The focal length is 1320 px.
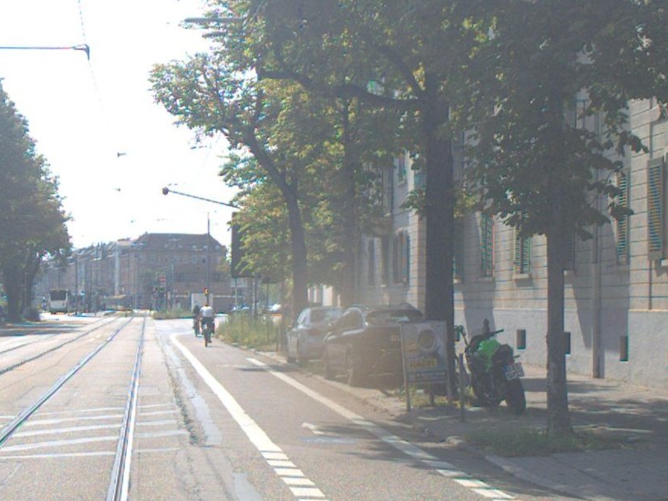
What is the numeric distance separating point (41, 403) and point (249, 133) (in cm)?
1833

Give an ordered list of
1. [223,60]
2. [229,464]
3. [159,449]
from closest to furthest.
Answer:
[229,464]
[159,449]
[223,60]

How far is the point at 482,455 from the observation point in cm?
1490

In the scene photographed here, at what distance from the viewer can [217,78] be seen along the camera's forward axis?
1391 inches

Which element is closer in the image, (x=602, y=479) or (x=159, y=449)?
(x=602, y=479)

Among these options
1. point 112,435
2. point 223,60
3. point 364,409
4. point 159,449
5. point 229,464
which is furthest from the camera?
point 223,60

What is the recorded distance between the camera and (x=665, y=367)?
23056 millimetres

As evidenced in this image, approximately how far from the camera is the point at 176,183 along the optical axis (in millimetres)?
49198

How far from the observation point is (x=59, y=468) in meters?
12.3

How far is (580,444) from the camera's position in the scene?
48.2 ft

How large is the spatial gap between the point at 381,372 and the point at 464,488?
10.3m

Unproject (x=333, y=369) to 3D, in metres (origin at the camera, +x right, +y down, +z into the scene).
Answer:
(-0.02, 2.41, 28.14)

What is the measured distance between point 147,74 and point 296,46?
16121 millimetres

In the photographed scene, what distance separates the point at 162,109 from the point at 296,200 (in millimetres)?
9263

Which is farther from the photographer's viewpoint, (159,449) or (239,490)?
(159,449)

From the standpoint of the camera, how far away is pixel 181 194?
190 feet

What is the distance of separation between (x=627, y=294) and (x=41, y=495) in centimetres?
1695

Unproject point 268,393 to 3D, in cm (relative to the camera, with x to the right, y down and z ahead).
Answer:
(-116, 244, 2359)

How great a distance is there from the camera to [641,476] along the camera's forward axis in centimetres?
1298

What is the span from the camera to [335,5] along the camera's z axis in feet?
61.4

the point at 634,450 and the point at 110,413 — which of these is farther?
the point at 110,413

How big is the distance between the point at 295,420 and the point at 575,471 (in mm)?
5654

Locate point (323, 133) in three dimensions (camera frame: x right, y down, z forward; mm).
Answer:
(-254, -2563, 30650)
